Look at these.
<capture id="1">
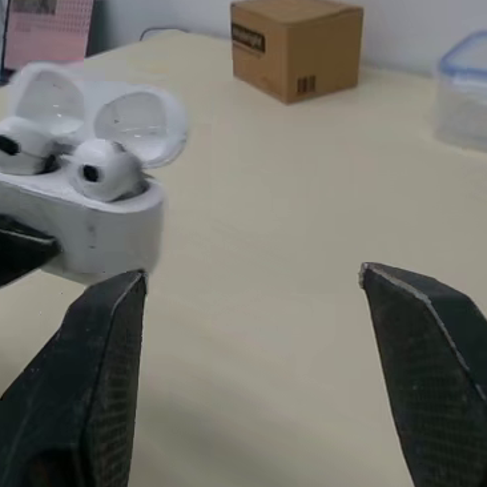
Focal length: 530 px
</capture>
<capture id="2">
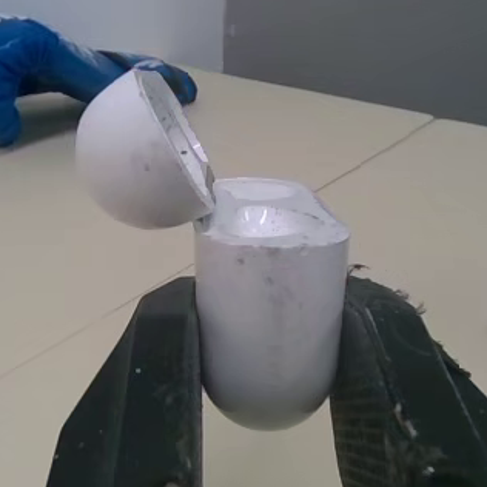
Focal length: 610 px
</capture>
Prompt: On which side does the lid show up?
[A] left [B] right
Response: [A] left

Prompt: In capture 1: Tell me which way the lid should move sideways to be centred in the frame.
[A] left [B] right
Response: [B] right

